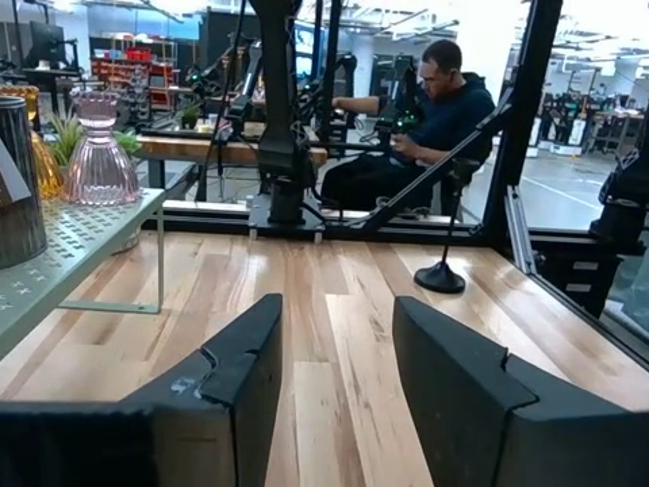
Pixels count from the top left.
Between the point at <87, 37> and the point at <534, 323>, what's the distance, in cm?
390.0 cm
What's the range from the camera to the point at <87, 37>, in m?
3.328 m
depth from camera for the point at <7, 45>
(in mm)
3165 mm
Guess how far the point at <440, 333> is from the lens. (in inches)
3.3 in
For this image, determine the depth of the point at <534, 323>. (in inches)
21.0 in
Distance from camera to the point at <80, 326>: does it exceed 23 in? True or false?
false
